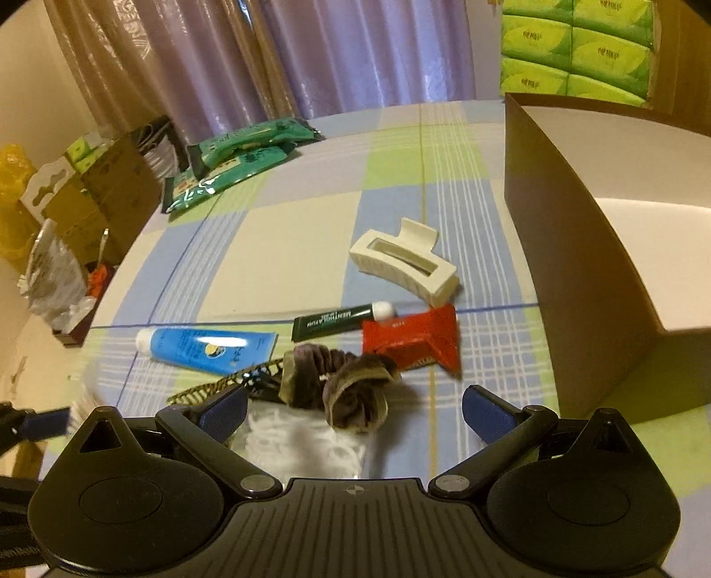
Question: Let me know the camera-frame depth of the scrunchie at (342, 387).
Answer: around 15.0 cm

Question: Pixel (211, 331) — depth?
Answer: around 27.3 cm

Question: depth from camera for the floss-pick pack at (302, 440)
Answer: around 18.3 cm

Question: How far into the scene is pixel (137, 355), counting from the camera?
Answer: around 29.1 cm

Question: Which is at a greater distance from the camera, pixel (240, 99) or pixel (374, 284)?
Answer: pixel (240, 99)

